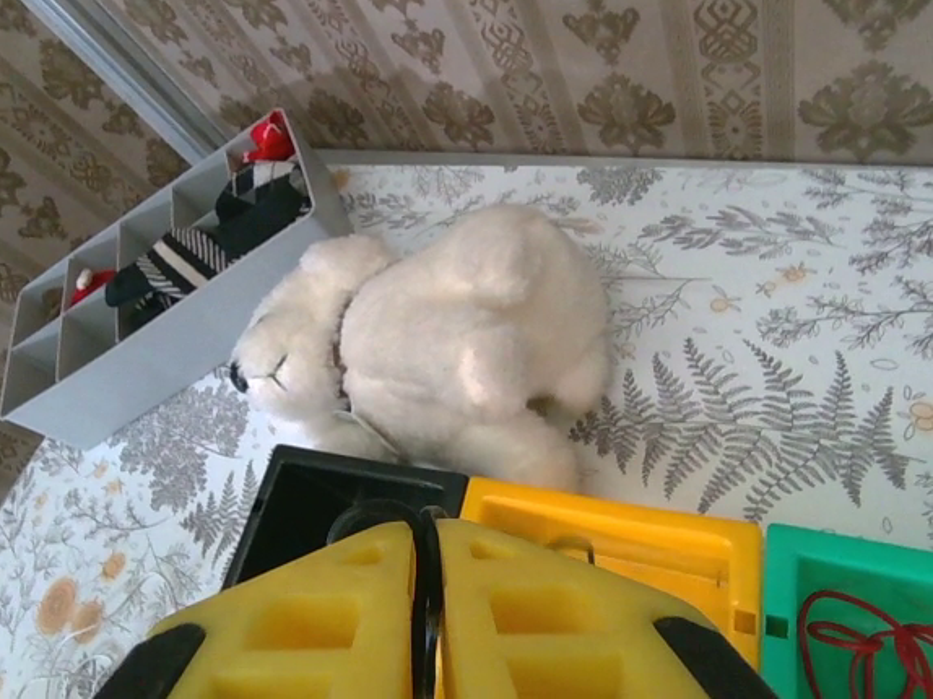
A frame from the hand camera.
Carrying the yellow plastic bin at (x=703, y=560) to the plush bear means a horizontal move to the left in the frame.
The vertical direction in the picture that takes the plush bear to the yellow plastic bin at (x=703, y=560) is down.
